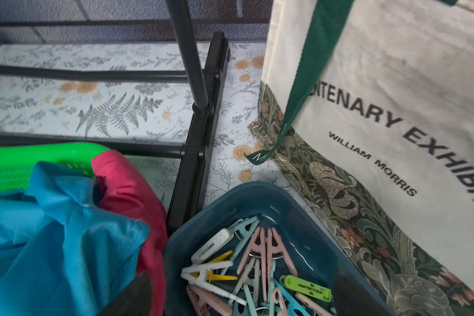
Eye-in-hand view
**Question:** Swiping the small white clip seen at (205, 267) toward the gripper: left or right, from the camera's view?
**Answer:** right

**Question:** Suppose a camera move to centre the green basket seen at (11, 165) is too small. Which side of centre will the green basket seen at (11, 165) still be on, right or left?
**Answer:** left

